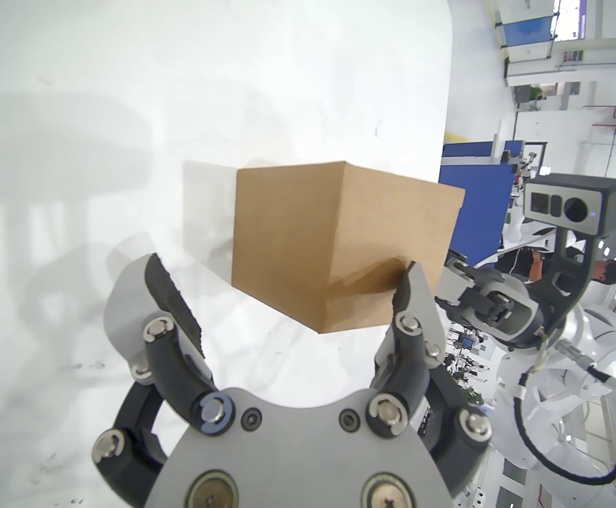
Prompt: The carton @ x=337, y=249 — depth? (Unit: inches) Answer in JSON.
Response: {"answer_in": 4.1}

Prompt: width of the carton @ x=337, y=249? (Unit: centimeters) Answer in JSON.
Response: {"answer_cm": 7.8}

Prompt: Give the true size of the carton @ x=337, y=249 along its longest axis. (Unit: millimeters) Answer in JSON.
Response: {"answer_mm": 136}

